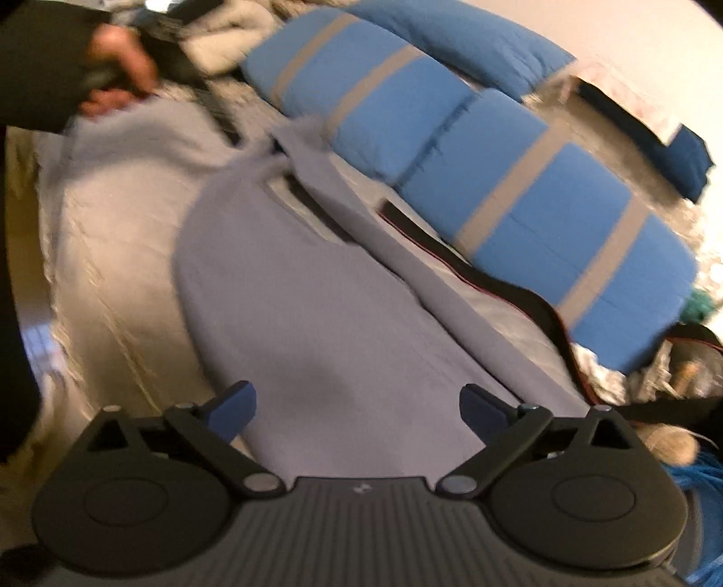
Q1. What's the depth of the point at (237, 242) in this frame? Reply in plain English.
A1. From the lens, the point at (237, 242) is about 29.2 cm away.

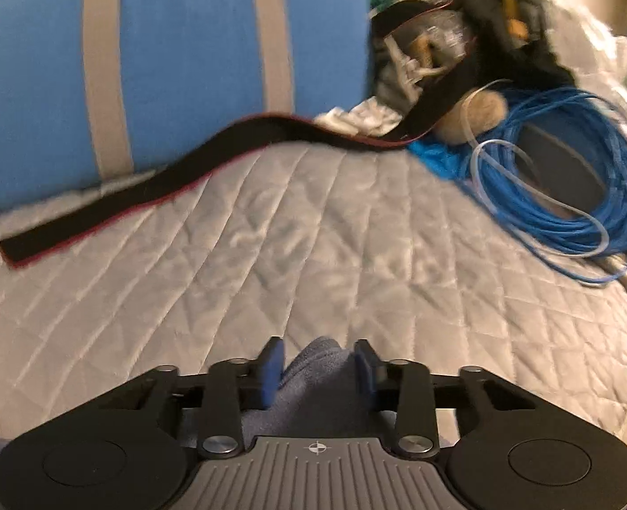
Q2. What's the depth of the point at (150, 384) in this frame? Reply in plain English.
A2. From the lens, the point at (150, 384) is about 7.9 cm away.

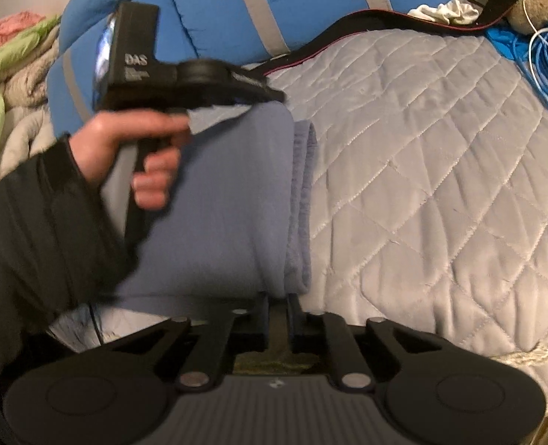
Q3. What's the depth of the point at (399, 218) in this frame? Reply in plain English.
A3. From the lens, the point at (399, 218) is about 17.9 cm away.

